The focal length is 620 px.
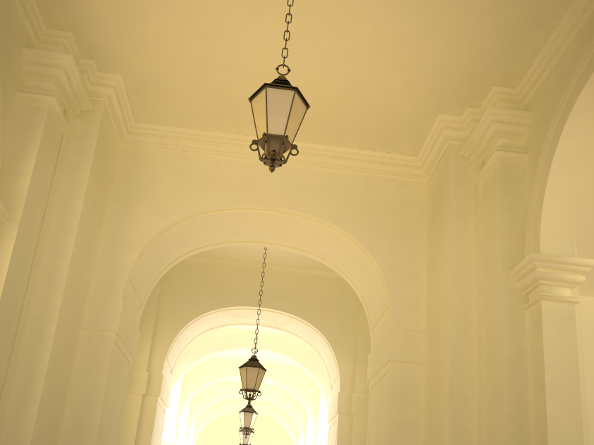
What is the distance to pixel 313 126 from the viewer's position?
8.71 meters

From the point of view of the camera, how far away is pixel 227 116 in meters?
8.68

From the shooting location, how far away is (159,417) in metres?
12.2

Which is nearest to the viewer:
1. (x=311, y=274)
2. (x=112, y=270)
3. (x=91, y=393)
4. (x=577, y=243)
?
(x=91, y=393)

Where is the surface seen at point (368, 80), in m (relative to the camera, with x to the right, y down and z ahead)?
(0.87, -1.70, 7.80)

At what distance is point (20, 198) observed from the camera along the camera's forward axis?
21.6 feet

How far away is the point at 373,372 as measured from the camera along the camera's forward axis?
881 centimetres

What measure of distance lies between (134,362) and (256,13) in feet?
24.8

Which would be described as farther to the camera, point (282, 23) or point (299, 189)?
point (299, 189)

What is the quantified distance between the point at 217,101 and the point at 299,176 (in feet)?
5.14

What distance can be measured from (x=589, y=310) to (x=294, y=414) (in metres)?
14.0

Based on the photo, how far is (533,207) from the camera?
6.74 m

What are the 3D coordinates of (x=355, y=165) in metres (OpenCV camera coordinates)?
(0.84, -0.80, 9.11)

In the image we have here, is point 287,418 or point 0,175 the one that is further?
point 287,418

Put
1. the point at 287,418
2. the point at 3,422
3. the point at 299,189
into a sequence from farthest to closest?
the point at 287,418 → the point at 299,189 → the point at 3,422

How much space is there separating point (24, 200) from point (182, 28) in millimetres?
2592

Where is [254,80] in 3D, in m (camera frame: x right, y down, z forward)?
(-0.53, -1.74, 7.98)

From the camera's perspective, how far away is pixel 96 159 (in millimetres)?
7908

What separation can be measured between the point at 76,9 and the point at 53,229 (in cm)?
245

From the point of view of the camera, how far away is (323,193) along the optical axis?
8975 millimetres

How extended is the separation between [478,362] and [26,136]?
5616 mm

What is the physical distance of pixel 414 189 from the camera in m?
9.14

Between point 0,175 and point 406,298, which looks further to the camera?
point 406,298
